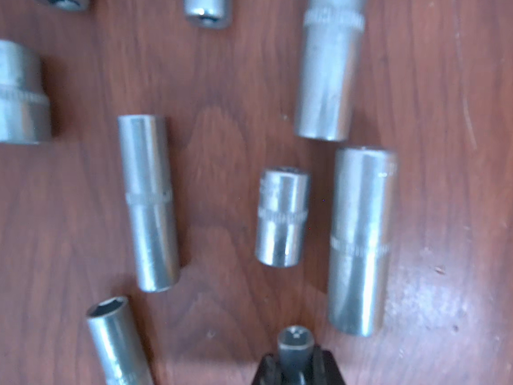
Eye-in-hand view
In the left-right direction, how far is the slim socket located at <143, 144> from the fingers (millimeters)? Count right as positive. -43
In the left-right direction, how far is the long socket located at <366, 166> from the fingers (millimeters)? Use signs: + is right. +17
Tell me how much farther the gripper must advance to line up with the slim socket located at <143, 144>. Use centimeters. 1.5
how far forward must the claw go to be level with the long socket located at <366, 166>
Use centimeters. 0.8
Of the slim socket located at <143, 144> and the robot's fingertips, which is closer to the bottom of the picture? the robot's fingertips
